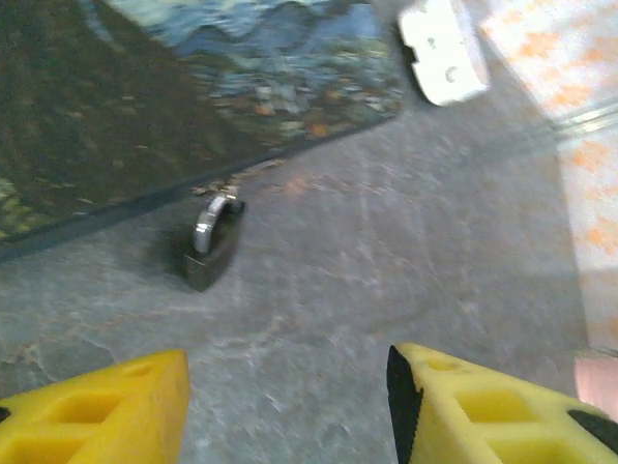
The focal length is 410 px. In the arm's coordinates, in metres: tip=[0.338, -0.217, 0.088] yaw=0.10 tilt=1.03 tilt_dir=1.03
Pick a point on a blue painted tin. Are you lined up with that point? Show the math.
Blue painted tin: at (143, 81)
Where the gripper would land if lowered vertically: (137, 360)
Offset right in the picture ≈ -0.038 m
Offset up in the picture ≈ 0.060 m
Picture right, in the arm's axes = (cos(yaw), sin(yaw)) = (cos(0.10), sin(0.10)) = (0.995, 0.100)
Picture up, in the arm's axes = (-sin(yaw), cos(yaw)) = (-0.100, 0.995)
Move = offset right × picture right + offset up × picture up = -0.038 × (0.995, 0.100) + 0.060 × (-0.100, 0.995) = (-0.044, 0.056) m
New position = tip + move = (0.338, -0.217) + (-0.044, 0.056) = (0.294, -0.161) m
Length of the move = √((-0.044)² + 0.056²) = 0.071 m
Lined up (within 0.02 m)? 0.071 ≥ 0.02, so no
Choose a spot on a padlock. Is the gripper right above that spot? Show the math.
Padlock: at (210, 241)
Where the gripper would land if lowered vertically: (137, 360)
Offset right in the picture ≈ 0.010 m
Offset up in the picture ≈ 0.040 m
Picture right, in the arm's axes = (cos(yaw), sin(yaw)) = (cos(0.10), sin(0.10)) = (0.995, 0.100)
Picture up, in the arm's axes = (-sin(yaw), cos(yaw)) = (-0.100, 0.995)
Move = offset right × picture right + offset up × picture up = 0.010 × (0.995, 0.100) + 0.040 × (-0.100, 0.995) = (0.006, 0.041) m
New position = tip + move = (0.338, -0.217) + (0.006, 0.041) = (0.344, -0.176) m
Length of the move = √(0.006² + 0.041²) = 0.041 m
Lined up (within 0.02 m)? 0.041 ≥ 0.02, so no
